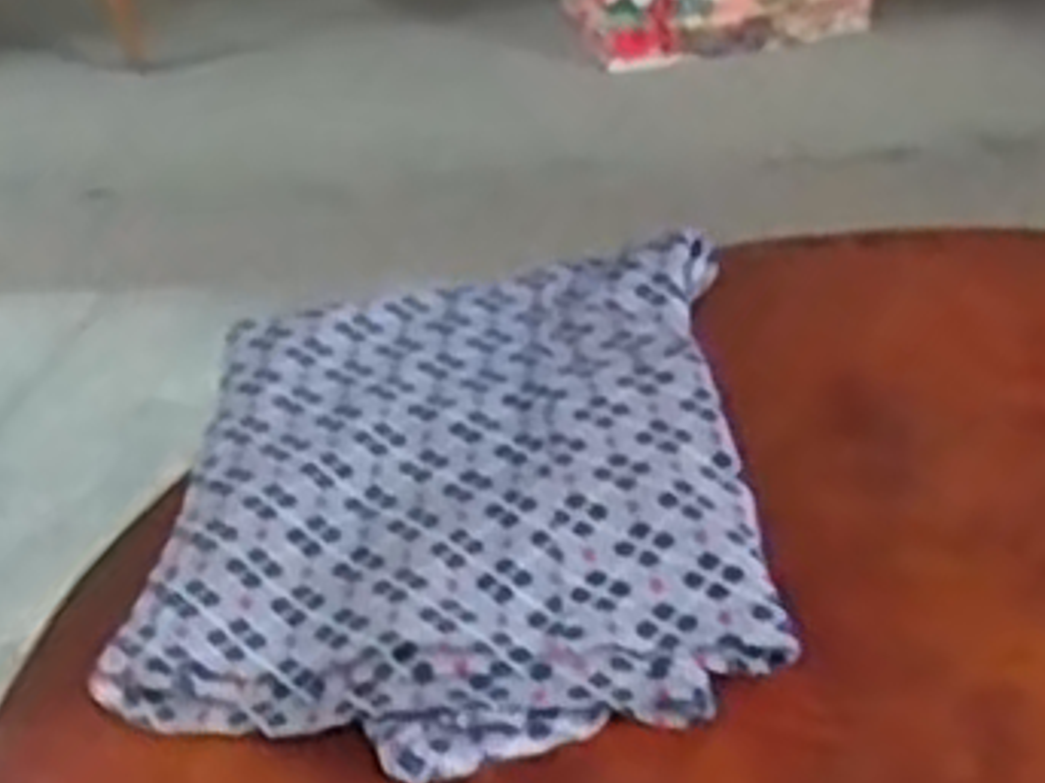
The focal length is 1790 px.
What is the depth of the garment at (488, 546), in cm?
82.5
